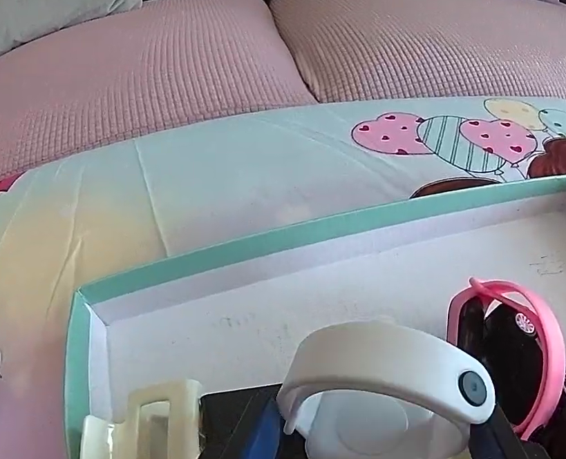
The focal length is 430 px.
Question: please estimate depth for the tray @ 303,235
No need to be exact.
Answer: 201 millimetres

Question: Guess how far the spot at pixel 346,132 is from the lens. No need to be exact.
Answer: 304 millimetres

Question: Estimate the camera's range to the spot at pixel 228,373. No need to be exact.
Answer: 179 millimetres

